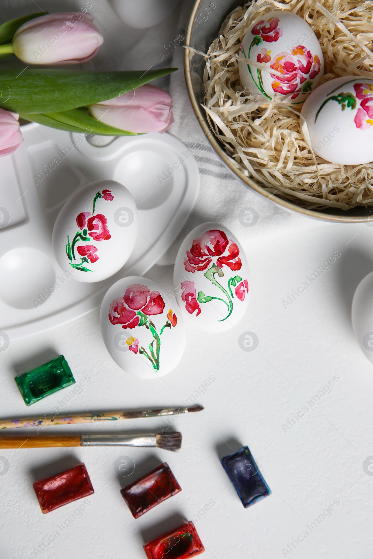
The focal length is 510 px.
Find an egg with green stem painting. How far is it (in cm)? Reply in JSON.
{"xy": [211, 278], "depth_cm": 25.1}
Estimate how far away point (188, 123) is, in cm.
28.1
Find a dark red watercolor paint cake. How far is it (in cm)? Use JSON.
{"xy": [62, 488], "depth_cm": 28.4}
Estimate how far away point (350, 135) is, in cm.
22.8
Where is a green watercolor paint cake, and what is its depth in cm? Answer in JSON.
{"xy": [45, 380], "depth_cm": 28.9}
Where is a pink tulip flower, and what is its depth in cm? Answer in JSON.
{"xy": [57, 39], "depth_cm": 23.0}
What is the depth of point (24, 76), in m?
0.23
